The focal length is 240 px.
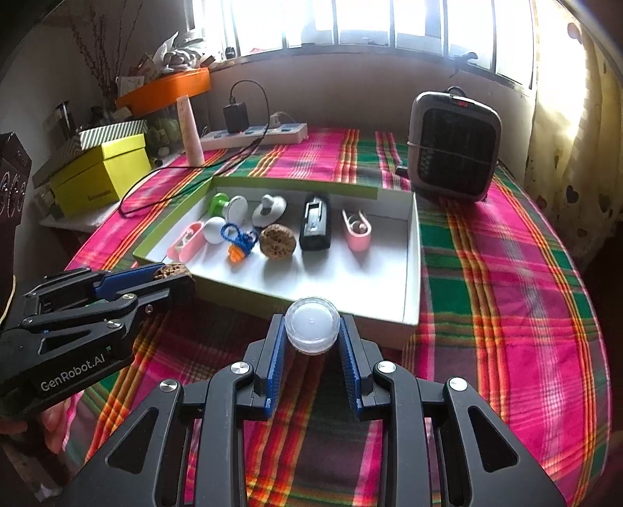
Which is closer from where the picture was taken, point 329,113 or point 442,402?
point 442,402

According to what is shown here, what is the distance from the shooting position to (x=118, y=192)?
0.359 m

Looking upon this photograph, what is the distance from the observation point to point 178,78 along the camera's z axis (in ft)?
1.265

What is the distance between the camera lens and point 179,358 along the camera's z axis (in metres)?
0.151

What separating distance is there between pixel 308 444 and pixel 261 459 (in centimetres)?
3.0

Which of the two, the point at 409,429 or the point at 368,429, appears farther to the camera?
the point at 368,429

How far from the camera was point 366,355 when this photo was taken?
0.087m

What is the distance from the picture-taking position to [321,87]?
48.9 cm

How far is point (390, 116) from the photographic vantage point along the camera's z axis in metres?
0.496

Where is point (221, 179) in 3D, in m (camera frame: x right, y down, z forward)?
(-0.108, -0.101, 0.269)

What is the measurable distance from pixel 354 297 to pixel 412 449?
138 mm

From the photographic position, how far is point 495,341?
0.451 feet

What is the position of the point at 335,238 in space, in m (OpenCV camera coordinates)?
(0.025, -0.022, 0.225)

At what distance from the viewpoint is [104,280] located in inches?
4.35

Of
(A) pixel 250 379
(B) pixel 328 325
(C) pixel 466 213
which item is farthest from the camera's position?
(C) pixel 466 213

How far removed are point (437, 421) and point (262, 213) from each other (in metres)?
0.220

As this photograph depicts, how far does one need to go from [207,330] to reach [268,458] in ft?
0.341
